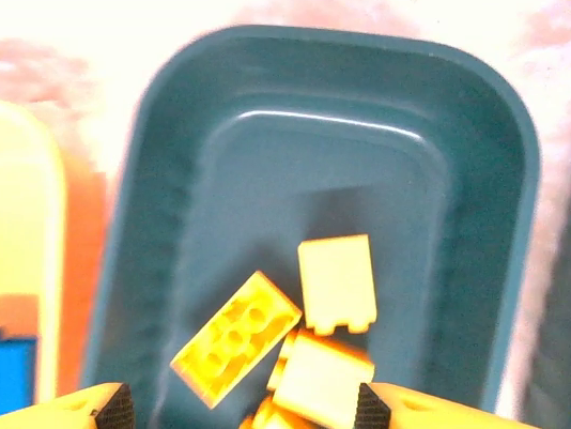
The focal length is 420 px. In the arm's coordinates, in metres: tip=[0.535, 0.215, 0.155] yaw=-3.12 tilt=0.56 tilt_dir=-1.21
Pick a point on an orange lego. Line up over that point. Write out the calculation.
Orange lego: pixel (258, 316)
Spot straight below the gripper: (292, 333)
Offset right in the image ≈ -0.017 m
Offset up in the image ≈ 0.008 m
Image right, in the arm's axes = (cos(yaw), sin(yaw)) = (cos(-3.12), sin(-3.12)) = (-1.000, -0.022)
Image up, in the arm's axes = (-sin(yaw), cos(yaw)) = (0.022, -1.000)
Move = offset right · image right + offset up · image up = -0.017 · (-1.000, -0.022) + 0.008 · (0.022, -1.000) = (0.017, -0.008) m
Target = tip + move = (0.535, 0.215) + (0.017, -0.008) = (0.552, 0.207) m
Length of the move = √(0.017² + (-0.008)²) = 0.019 m
Already lined up (within 0.02 m)? 0.019 < 0.02, so yes
